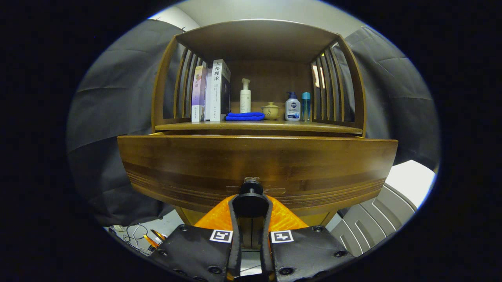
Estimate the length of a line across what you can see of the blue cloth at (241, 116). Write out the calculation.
Physical size ≈ 13.5 cm
Edge pixels: (226, 116), (264, 116)
Size in the image = 264 - 226 = 38 px
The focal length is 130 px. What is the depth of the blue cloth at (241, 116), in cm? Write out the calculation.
Depth = focal length × physical size / size in the image = 130 × 13.5 / 38 = 46.2 cm
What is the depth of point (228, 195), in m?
0.167
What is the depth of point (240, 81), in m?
0.557
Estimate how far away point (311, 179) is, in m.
0.159
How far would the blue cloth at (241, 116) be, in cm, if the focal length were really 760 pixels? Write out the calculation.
Depth = focal length × physical size / size in the image = 760 × 13.5 / 38 = 270.0 cm
